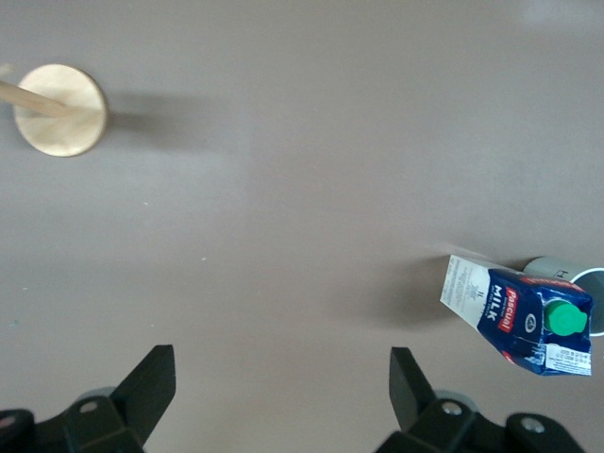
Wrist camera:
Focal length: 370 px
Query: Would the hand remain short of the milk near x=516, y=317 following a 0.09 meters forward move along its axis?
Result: yes
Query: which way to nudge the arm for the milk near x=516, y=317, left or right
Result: Looks like right.
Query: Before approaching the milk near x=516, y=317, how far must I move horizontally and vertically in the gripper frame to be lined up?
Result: It's 0.219 meters right and 0.041 meters down in the gripper's frame.
